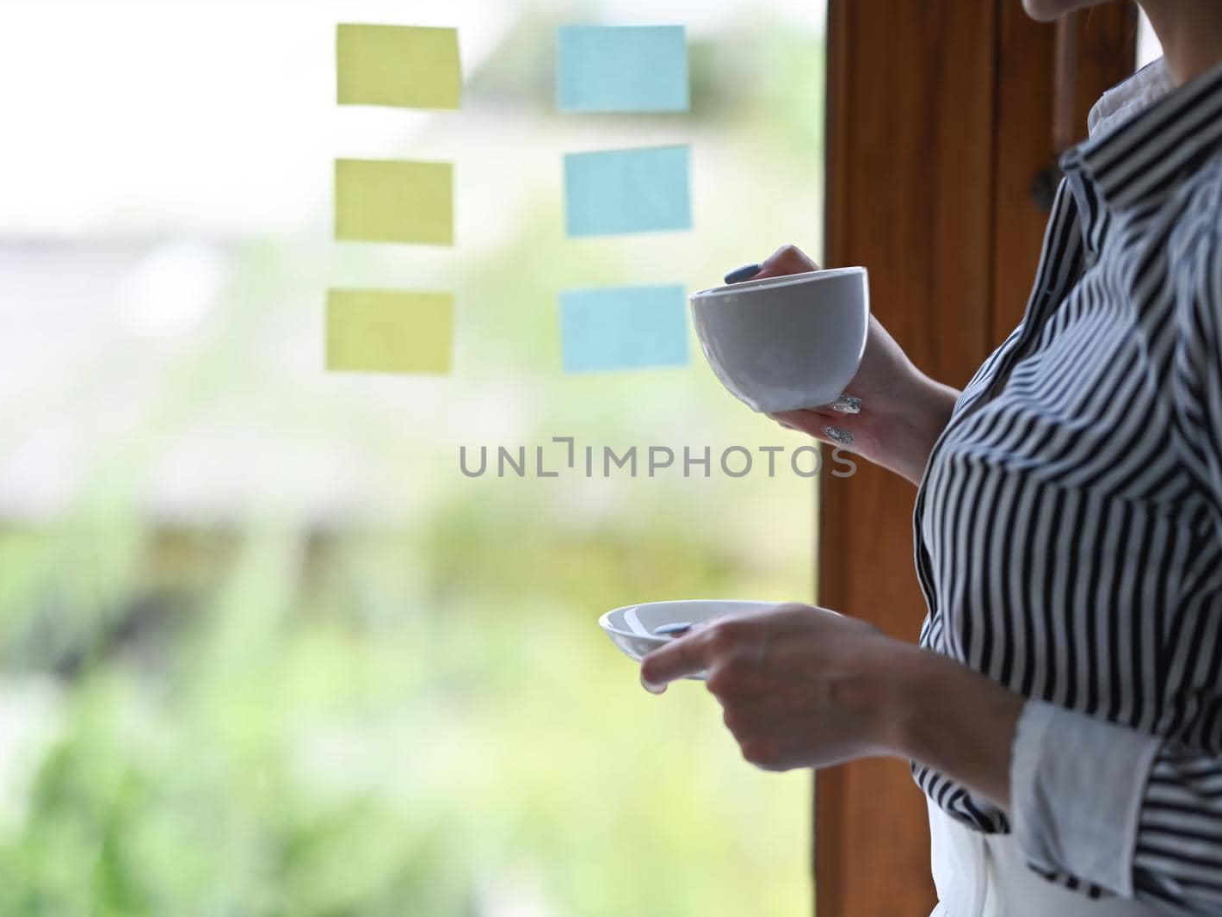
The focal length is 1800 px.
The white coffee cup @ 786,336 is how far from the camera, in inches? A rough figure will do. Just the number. 33
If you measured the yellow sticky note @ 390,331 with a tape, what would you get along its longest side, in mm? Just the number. 83
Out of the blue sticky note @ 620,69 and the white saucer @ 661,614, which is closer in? white saucer
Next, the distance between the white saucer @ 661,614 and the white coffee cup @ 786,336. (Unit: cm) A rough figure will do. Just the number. 16
